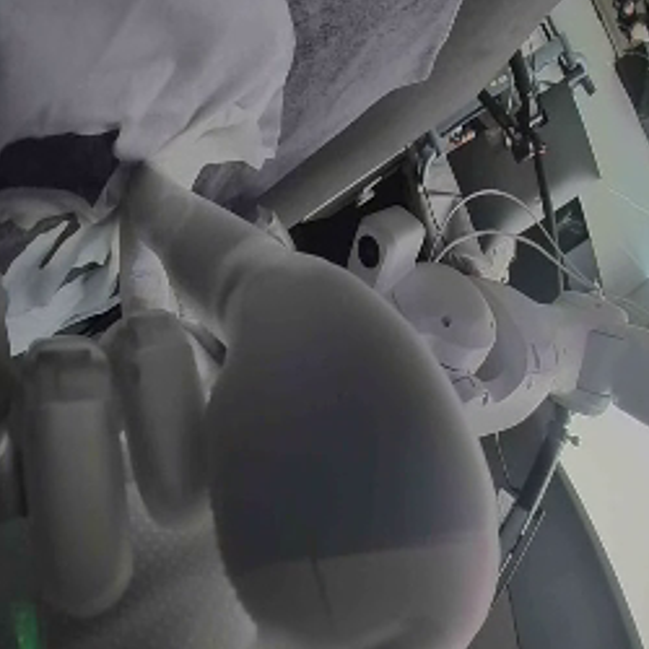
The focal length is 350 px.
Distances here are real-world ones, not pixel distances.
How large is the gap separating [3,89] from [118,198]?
7.2cm

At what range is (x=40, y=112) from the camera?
4.8 cm

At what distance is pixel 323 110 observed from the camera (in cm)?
17.0

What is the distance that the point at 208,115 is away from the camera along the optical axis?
10.0cm

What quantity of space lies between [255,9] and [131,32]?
0.033m

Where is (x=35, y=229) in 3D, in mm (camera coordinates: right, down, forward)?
(-88, -24, 81)

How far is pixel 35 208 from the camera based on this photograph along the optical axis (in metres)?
0.072

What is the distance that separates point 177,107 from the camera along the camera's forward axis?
0.085 meters

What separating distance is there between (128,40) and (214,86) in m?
0.039

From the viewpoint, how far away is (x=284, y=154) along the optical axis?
7.69 inches

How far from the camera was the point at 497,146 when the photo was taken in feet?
3.728

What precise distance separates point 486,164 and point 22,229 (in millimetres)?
1351

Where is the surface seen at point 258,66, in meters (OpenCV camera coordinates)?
(-0.017, -0.063, 0.094)

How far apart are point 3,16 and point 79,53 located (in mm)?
17

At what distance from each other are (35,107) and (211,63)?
0.047 meters

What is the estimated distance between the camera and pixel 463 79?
32.5 cm

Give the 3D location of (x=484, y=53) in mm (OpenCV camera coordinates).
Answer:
(159, -188, 276)

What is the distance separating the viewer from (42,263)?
100 millimetres
